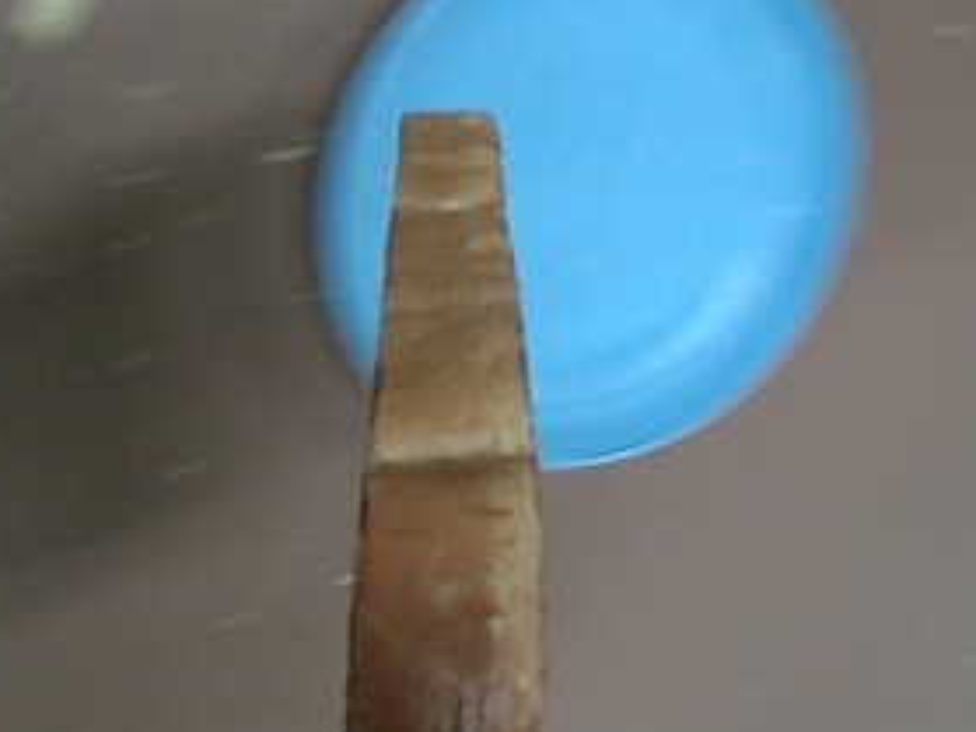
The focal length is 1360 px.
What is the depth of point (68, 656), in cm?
46.2
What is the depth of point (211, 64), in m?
0.422
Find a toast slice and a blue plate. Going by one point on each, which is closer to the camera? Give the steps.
Toast slice: at (446, 460), depth: about 13.4 cm
Blue plate: at (690, 183), depth: about 50.1 cm
Depths: 13.4 < 50.1
Answer: toast slice
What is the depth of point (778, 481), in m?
0.570
